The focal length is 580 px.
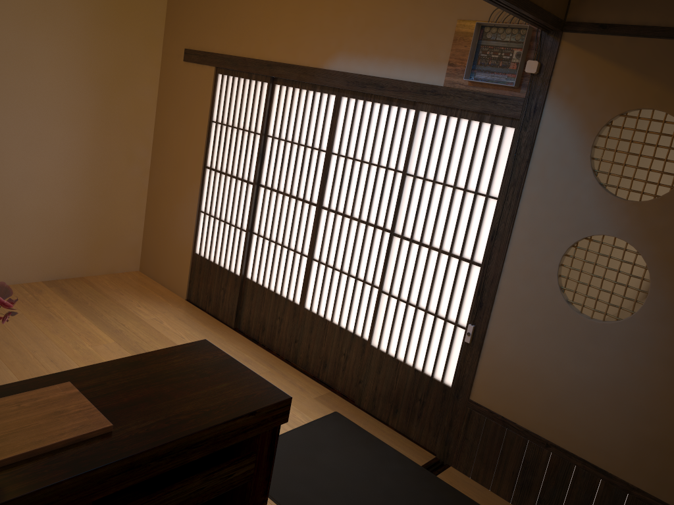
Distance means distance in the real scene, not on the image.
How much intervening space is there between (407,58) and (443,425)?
218cm

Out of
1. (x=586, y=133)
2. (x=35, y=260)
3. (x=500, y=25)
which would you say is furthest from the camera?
(x=35, y=260)

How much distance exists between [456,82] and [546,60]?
51 cm

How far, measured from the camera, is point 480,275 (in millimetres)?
3227

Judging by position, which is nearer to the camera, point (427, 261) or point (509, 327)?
point (509, 327)

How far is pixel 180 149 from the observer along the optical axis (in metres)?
5.06

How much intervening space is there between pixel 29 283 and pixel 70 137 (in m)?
1.26

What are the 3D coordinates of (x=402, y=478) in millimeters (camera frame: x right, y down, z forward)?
(359, 1332, 3197)

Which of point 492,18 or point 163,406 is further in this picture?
point 492,18

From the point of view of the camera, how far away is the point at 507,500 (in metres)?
3.17

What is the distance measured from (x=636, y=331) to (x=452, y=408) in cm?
112

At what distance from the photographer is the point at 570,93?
9.30 ft

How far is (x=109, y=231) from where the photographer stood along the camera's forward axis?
17.3 feet

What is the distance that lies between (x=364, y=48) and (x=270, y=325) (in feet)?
7.04

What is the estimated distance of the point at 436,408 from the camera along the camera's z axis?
347 centimetres

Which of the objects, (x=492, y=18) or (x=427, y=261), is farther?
(x=427, y=261)

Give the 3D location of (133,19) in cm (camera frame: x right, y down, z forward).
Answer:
(-170, -181, 488)

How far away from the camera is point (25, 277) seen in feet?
15.9

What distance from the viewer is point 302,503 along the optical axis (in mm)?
2862

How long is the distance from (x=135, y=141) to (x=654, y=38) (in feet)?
13.6

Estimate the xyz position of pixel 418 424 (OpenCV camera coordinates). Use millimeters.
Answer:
(500, 1153, 3558)

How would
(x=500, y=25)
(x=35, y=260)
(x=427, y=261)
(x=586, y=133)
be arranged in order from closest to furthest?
(x=586, y=133) < (x=500, y=25) < (x=427, y=261) < (x=35, y=260)

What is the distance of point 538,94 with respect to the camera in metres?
2.93
